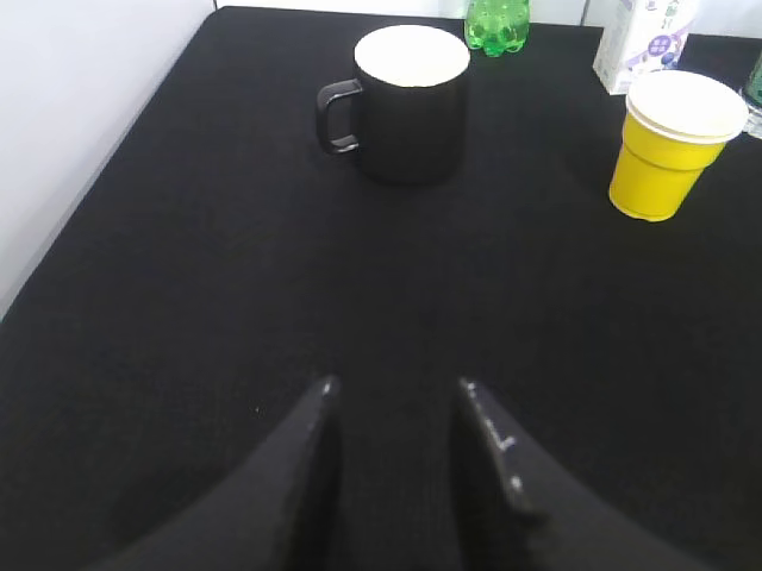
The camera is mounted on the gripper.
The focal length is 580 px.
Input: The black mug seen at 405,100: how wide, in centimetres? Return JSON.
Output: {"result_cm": 10.4}
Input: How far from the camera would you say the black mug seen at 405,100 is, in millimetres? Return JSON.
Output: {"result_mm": 385}
